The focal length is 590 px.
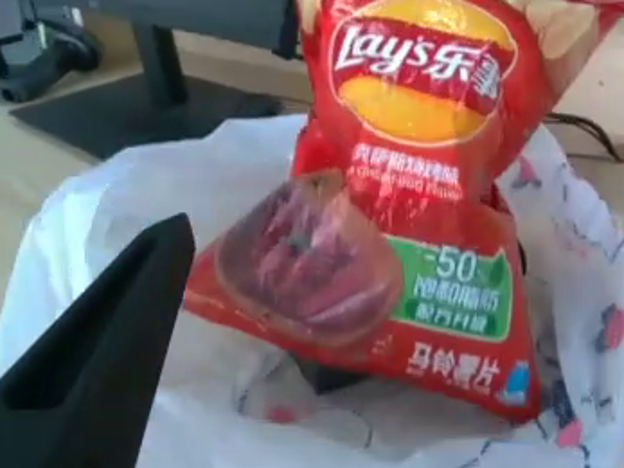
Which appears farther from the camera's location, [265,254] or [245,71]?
[245,71]

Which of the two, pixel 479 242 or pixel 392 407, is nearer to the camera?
pixel 479 242

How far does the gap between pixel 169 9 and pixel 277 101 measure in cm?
17.8

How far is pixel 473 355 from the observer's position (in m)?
0.216

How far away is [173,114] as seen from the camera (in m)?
0.621

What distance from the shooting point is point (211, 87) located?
69.1 centimetres

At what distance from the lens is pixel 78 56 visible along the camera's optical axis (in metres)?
0.789

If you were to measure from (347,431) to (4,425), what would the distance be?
202mm

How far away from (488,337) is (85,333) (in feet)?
0.520

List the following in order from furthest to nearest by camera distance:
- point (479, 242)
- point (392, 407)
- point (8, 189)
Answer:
point (8, 189) > point (392, 407) > point (479, 242)

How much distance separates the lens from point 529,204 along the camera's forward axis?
33.4 cm

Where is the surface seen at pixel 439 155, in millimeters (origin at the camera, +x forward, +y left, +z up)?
(209, -46, 28)

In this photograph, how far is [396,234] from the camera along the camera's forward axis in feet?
0.695

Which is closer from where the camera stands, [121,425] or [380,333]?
[121,425]

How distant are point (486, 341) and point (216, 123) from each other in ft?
1.433

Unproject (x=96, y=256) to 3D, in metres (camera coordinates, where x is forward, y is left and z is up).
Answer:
(0.183, 0.063, -0.007)

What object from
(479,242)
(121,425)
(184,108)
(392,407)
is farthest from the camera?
(184,108)

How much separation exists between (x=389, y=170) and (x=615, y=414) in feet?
0.410

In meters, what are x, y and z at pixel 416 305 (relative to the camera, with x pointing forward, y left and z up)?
(0.213, -0.038, -0.026)

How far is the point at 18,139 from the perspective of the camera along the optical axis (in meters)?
0.615

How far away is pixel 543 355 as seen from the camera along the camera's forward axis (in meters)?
0.269

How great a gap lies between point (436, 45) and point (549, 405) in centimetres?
15.4

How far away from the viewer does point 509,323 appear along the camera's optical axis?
0.705 feet
